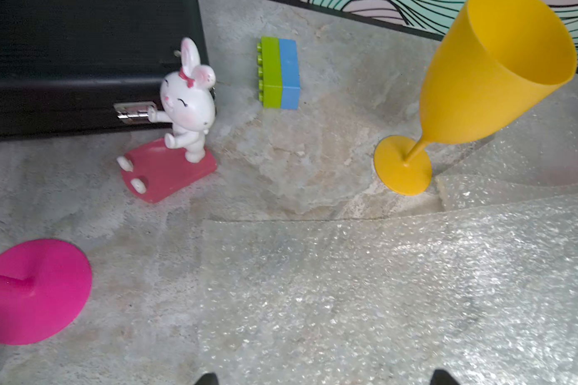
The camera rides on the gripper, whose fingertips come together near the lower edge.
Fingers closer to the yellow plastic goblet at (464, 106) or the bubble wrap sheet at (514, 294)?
yellow plastic goblet
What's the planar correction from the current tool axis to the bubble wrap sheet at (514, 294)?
right: 8.1 inches, then down: 4.6 inches
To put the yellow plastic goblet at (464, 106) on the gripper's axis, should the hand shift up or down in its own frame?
up
